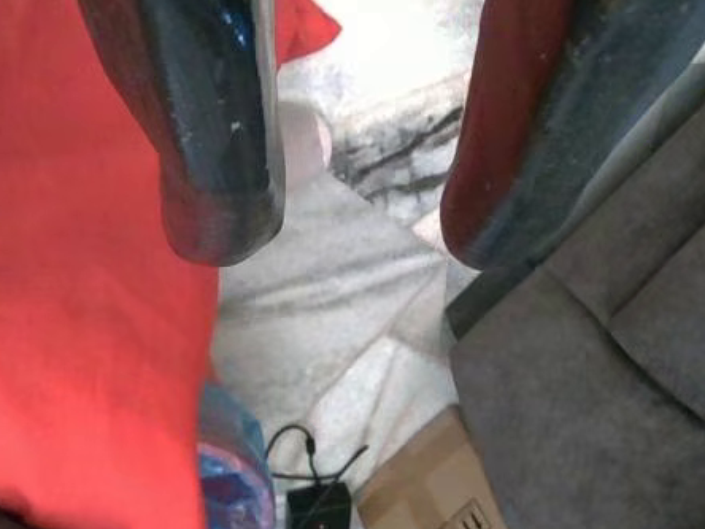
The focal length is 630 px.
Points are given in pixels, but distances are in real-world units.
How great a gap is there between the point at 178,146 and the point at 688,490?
2.037ft

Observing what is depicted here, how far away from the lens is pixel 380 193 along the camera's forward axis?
781 mm

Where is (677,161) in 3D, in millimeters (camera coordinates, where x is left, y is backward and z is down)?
(-371, -734, -119)

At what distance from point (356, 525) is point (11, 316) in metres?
0.990

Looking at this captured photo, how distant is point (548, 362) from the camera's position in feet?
2.361

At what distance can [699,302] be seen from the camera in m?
0.605

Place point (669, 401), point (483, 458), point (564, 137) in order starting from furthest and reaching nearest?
point (483, 458), point (669, 401), point (564, 137)

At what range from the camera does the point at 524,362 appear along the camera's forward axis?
0.741m

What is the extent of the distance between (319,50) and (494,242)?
0.591 meters

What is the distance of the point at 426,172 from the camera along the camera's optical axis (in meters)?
0.785

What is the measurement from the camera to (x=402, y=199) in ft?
2.609

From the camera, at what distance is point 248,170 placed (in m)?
0.071

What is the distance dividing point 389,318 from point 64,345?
663 millimetres

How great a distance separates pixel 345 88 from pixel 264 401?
463 mm

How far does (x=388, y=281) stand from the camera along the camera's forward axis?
856 mm

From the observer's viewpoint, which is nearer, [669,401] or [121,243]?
[121,243]

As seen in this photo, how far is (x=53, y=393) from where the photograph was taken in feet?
0.802

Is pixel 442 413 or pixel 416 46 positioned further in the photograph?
pixel 442 413

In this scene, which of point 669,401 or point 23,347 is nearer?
point 23,347

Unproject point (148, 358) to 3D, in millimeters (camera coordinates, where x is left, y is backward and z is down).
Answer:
(96, -289, 44)

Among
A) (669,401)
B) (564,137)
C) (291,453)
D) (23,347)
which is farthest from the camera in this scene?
(291,453)

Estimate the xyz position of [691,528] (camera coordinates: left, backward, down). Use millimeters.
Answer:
(-284, -547, 222)

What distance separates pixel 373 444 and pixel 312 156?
20.36 inches
